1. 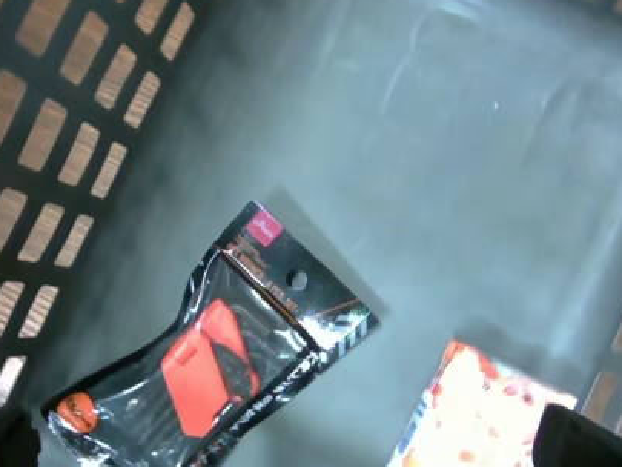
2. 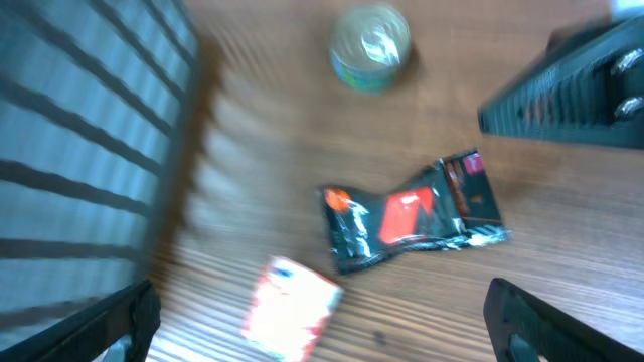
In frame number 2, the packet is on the right.
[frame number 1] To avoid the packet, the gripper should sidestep right.
